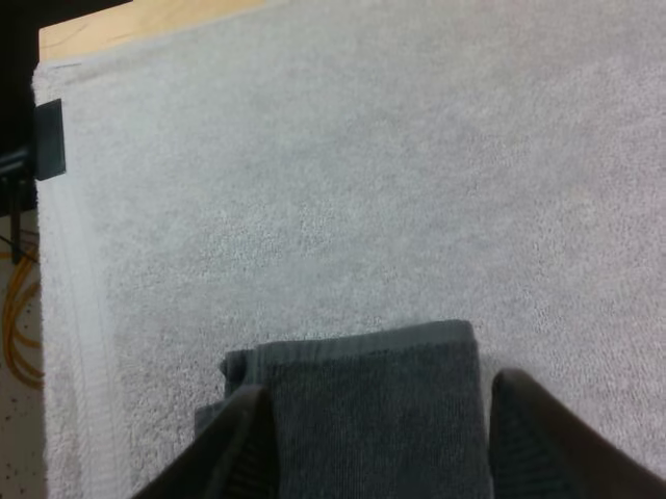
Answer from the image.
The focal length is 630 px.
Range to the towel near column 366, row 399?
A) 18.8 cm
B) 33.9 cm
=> B) 33.9 cm
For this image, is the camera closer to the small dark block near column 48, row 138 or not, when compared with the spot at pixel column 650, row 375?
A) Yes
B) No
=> B) No
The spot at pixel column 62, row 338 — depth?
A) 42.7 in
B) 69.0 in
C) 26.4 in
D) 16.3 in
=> D) 16.3 in
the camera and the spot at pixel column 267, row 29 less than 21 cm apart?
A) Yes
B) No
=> B) No
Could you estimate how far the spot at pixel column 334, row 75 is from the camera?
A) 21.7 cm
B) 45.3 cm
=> B) 45.3 cm
